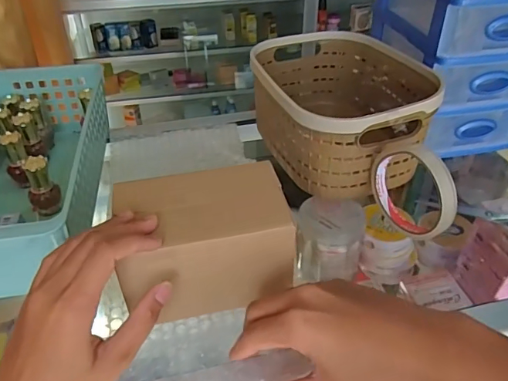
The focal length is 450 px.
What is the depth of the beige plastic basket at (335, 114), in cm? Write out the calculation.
Endpoints: (254, 95), (444, 95)
Real size ~ 21.6 cm
Size in the image = 444 - 254 = 190 px
Distance = focal length * real size / size in the image = 450 * 21.6 / 190 = 51.2 cm
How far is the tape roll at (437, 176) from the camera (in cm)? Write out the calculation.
Endpoints: (415, 144), (415, 239)
Real size ~ 8.7 cm
Size in the image = 239 - 144 = 95 px
Distance = focal length * real size / size in the image = 450 * 8.7 / 95 = 41.2 cm
